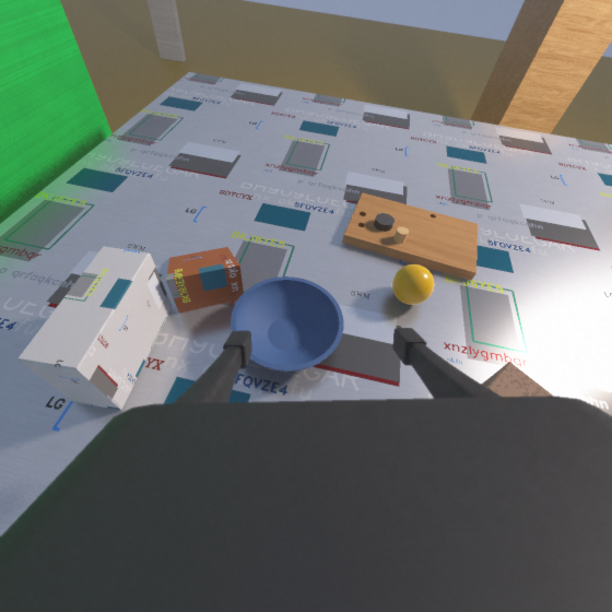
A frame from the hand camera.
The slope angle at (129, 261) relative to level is 0°.
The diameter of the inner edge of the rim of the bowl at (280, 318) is 7.7 cm.
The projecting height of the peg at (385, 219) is 0.8 cm.
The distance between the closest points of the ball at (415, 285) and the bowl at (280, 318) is 5.6 cm.
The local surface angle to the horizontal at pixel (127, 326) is 90°.
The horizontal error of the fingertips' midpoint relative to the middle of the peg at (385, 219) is 20.1 cm.
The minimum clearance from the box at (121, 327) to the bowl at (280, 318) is 5.6 cm.
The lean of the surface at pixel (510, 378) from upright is 90°.
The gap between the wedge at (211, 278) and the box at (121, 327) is 0.4 cm.
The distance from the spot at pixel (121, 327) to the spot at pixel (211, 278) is 7.1 cm.
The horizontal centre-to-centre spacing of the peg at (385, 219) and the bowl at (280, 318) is 16.3 cm.
